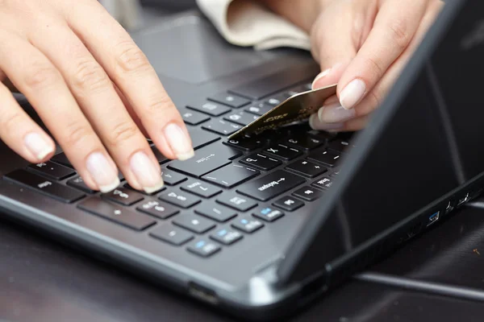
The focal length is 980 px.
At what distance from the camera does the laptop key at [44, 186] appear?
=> 0.463 meters, roughly.
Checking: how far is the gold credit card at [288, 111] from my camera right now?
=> 0.485 meters.
